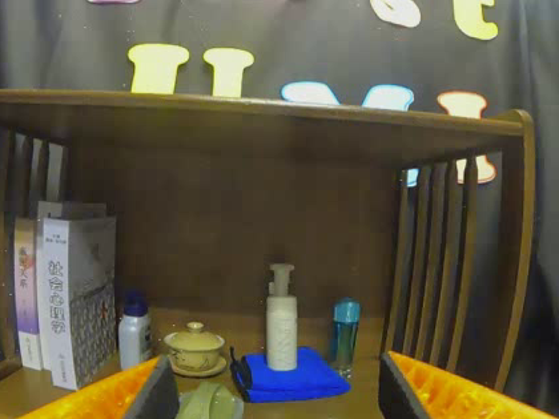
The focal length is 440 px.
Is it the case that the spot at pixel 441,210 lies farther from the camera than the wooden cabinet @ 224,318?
no
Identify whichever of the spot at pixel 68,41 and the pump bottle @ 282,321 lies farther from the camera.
the spot at pixel 68,41
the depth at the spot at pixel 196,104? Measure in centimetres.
31.5 cm
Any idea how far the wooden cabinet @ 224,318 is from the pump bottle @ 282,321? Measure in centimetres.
12.0 cm
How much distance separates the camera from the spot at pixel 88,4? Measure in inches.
38.3 in
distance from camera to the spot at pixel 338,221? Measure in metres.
0.673 m
